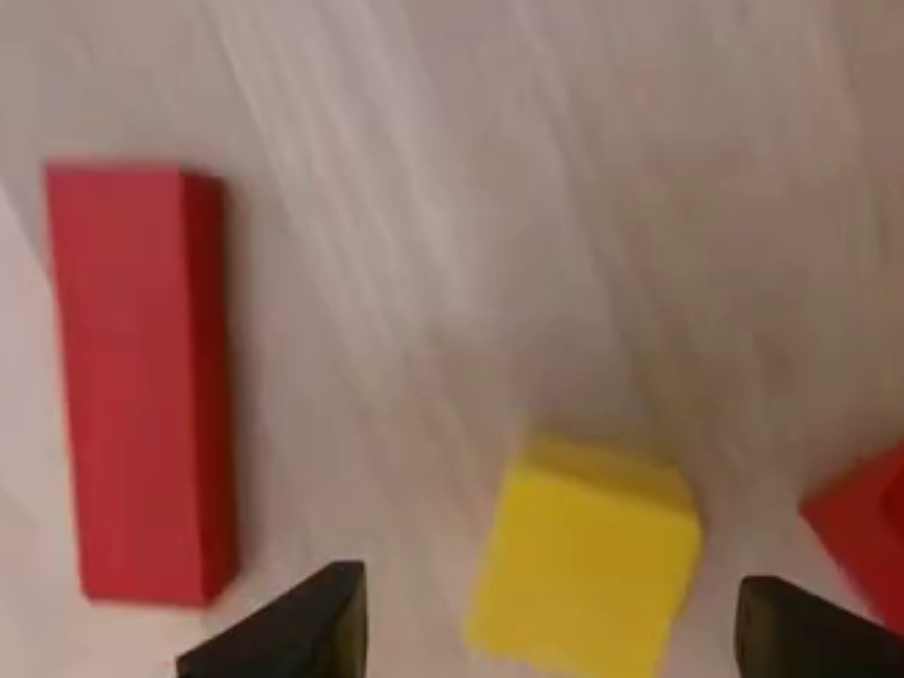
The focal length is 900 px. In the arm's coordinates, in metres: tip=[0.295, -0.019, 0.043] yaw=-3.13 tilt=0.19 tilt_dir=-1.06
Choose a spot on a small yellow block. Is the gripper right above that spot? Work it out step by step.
Small yellow block: at (585, 563)
Going straight down, the gripper lands at: (578, 565)
Gap right in the picture: about 0.001 m
Gap up in the picture: about 0.001 m
Picture right, in the arm's axes = (cos(yaw), sin(yaw)) = (cos(-3.13), sin(-3.13)) = (-1.000, -0.012)
Picture up, in the arm's axes = (-sin(yaw), cos(yaw)) = (0.012, -1.000)
Move = gap right * picture right + gap up * picture up = 0.001 * (-1.000, -0.012) + 0.001 * (0.012, -1.000) = (-0.001, -0.001) m
Target = tip + move = (0.295, -0.019) + (-0.001, -0.001) = (0.294, -0.020) m
Distance to move = sqrt((-0.001)^2 + (-0.001)^2) = 0.001 m
Lined up (within 0.02 m)? 0.001 < 0.02, so yes
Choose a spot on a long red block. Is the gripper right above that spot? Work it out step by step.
Long red block: at (141, 384)
Going straight down, the gripper lands at: (578, 565)
Gap right in the picture: about -0.072 m
Gap up in the picture: about 0.026 m
Picture right, in the arm's axes = (cos(yaw), sin(yaw)) = (cos(-3.13), sin(-3.13)) = (-1.000, -0.012)
Picture up, in the arm's axes = (-sin(yaw), cos(yaw)) = (0.012, -1.000)
Move = gap right * picture right + gap up * picture up = -0.072 * (-1.000, -0.012) + 0.026 * (0.012, -1.000) = (0.072, -0.025) m
Target = tip + move = (0.295, -0.019) + (0.072, -0.025) = (0.367, -0.044) m
Distance to move = sqrt(0.072^2 + (-0.025)^2) = 0.076 m
Lined up (within 0.02 m)? 0.076 >= 0.02, so no
